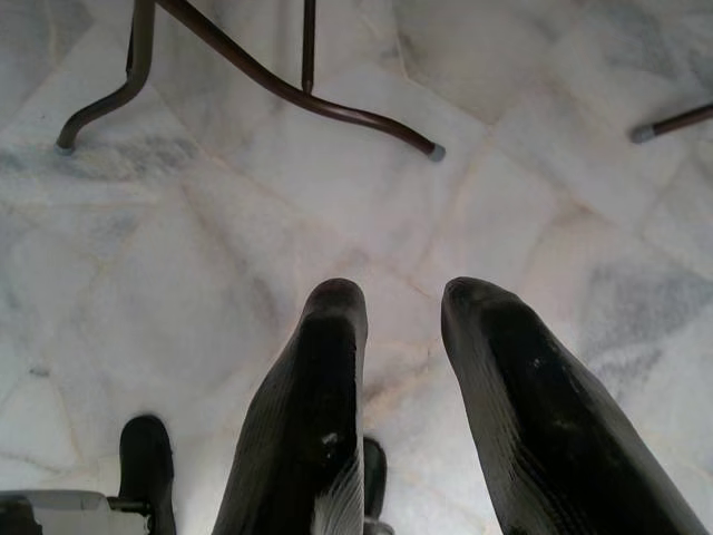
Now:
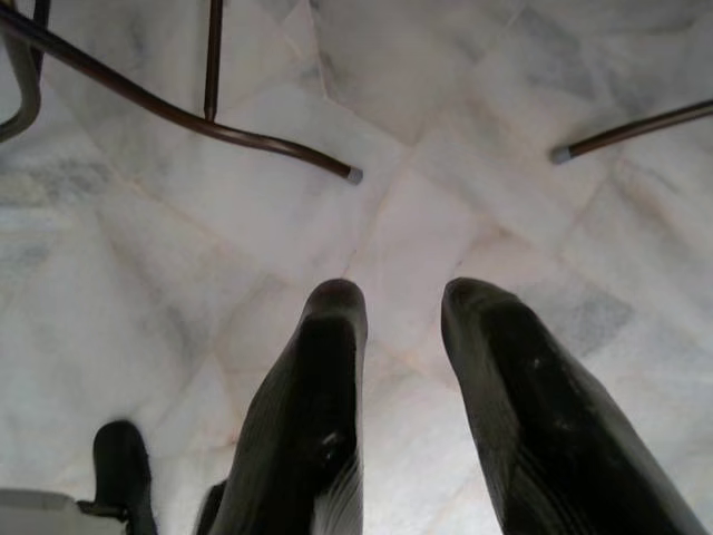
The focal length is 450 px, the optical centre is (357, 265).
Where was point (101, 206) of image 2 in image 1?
[187, 181]
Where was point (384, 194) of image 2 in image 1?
[465, 172]
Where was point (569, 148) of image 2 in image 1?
[653, 127]
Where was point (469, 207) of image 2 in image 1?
[550, 186]
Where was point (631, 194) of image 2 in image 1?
out of view
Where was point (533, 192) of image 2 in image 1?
[614, 171]
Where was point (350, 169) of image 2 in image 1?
[434, 146]
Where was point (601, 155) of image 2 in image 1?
[682, 135]
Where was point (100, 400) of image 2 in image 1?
[190, 367]
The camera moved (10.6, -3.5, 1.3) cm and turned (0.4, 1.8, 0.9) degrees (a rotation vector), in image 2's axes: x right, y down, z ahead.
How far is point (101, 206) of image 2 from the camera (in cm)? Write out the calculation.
In image 1: (187, 181)
Lens distortion: small
With the camera's turn undone = (187, 181) rotated by (-0.4, -1.8, -0.9) degrees = (170, 186)
Disparity in x = 170 - 101 = 69 px
Pixels from centre = 170 - 357 = -187 px
Depth = (focal length · move right - pixels from centre · move ahead) / disparity = (450 · 10.6 - (-187) · 1.3) / 69 = (4770 - (-243.1)) / 69 = 5013.1 / 69 = 72.7 cm
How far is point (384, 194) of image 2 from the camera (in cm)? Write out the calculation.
In image 1: (465, 172)
Lens distortion: small
With the camera's turn undone = (465, 172) rotated by (-0.4, -1.8, -0.9) degrees = (449, 174)
Disparity in x = 449 - 384 = 65 px
Pixels from centre = 449 - 357 = 92 px
Depth = (focal length · move right - pixels from centre · move ahead) / disparity = (450 · 10.6 - 92 · 1.3) / 65 = (4770 - 119.6) / 65 = 4650.4 / 65 = 71.5 cm
